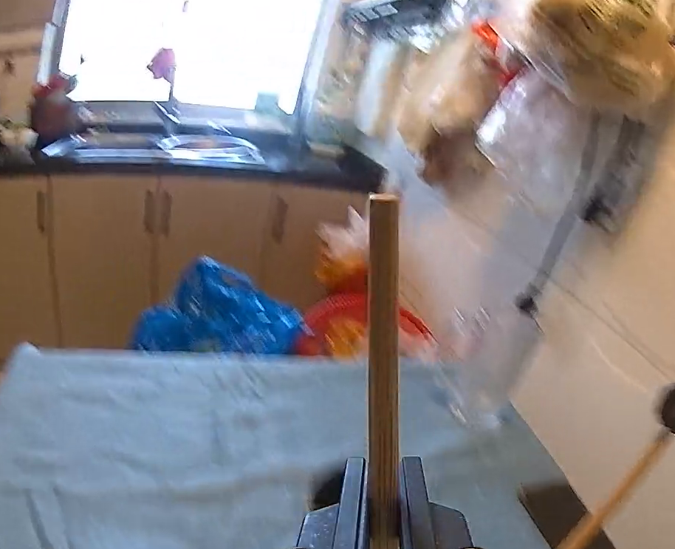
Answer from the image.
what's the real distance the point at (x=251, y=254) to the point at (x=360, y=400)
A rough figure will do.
~39 in

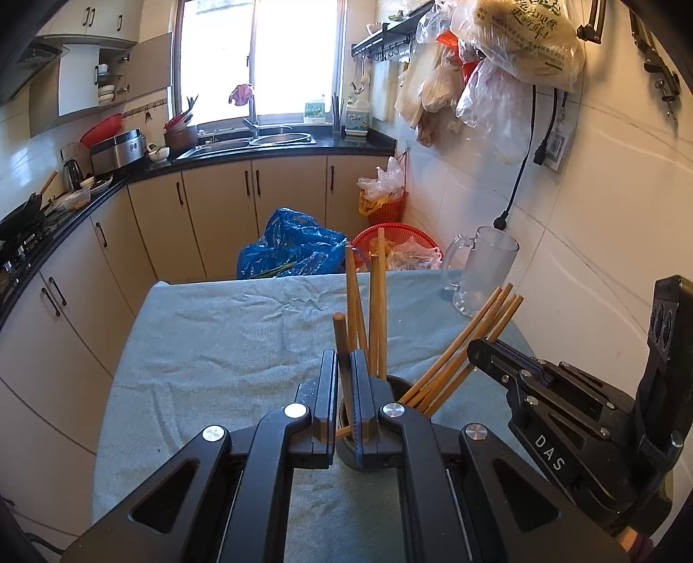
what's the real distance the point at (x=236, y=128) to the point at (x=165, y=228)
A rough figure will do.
~32 in

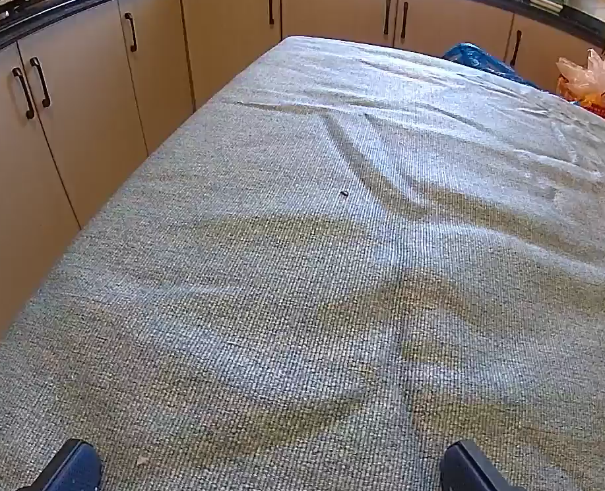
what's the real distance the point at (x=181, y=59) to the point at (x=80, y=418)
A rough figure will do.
~58 in

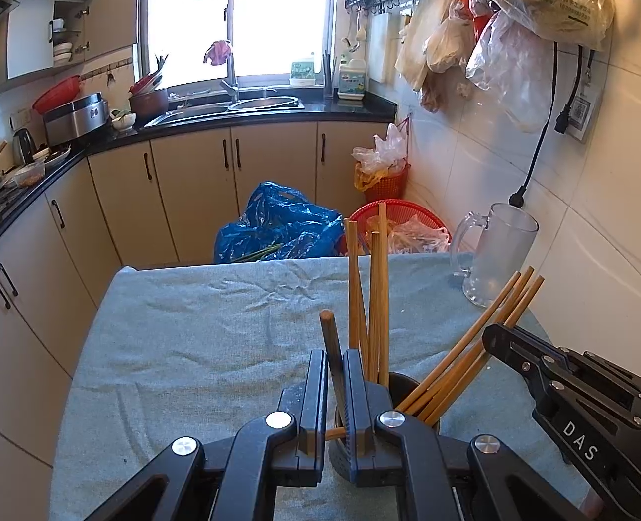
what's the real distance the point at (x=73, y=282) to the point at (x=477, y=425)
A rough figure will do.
~55 in

